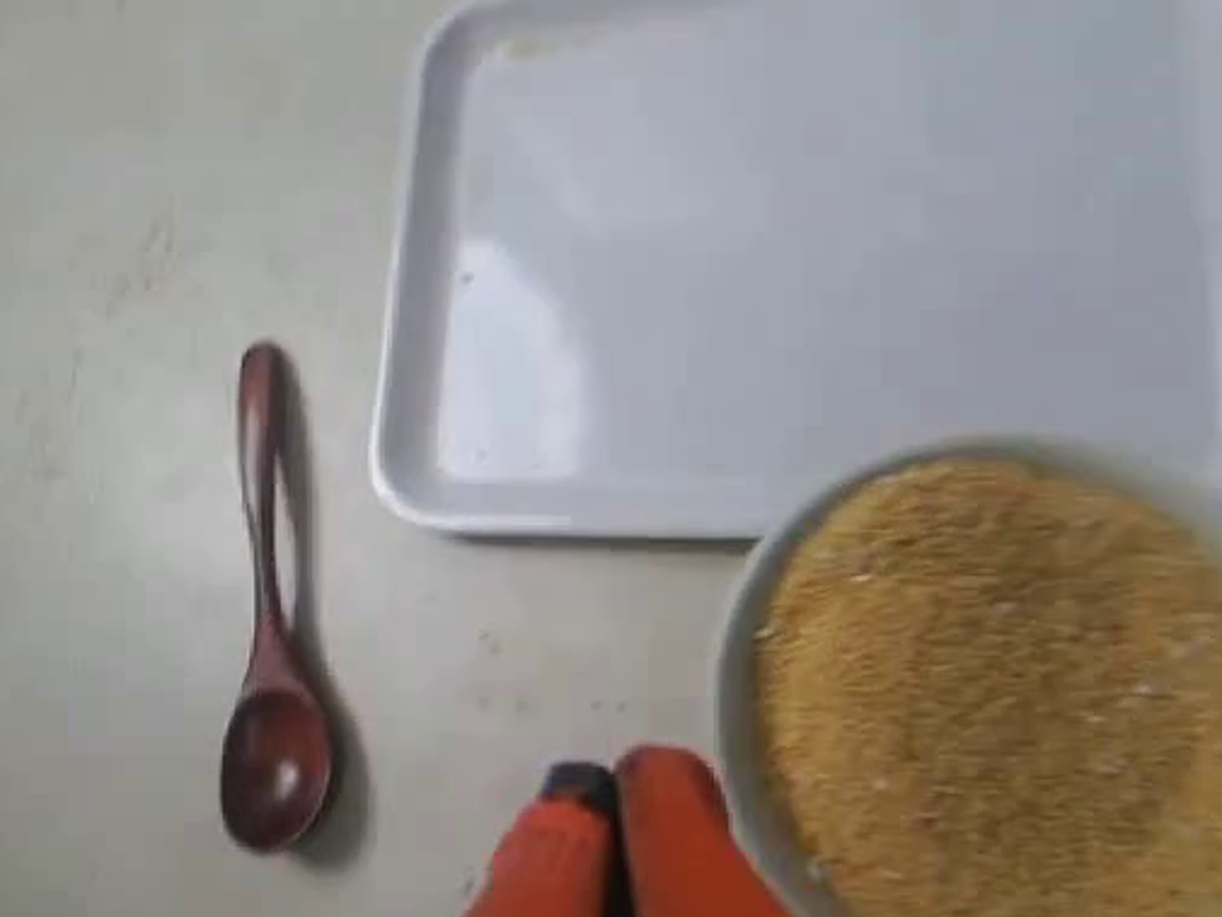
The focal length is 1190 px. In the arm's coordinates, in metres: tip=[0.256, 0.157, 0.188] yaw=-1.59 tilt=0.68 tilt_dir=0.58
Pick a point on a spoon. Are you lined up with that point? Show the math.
Spoon: at (277, 632)
Going straight down, the gripper lands at: (888, 813)
Gap right in the image ≈ -0.199 m
Gap up in the image ≈ 0.048 m
Image right, in the arm's axes = (cos(yaw), sin(yaw)) = (cos(-1.59), sin(-1.59)) = (-0.019, -1.000)
Image up, in the arm's axes = (-sin(yaw), cos(yaw)) = (1.000, -0.019)
Move = gap right × image right + gap up × image up = -0.199 × (-0.019, -1.000) + 0.048 × (1.000, -0.019) = (0.052, 0.198) m
Goal = tip + move = (0.256, 0.157) + (0.052, 0.198) = (0.308, 0.355) m
Length of the move = √(0.052² + 0.198²) = 0.205 m
Lined up (within 0.02 m)? 0.205 ≥ 0.02, so no
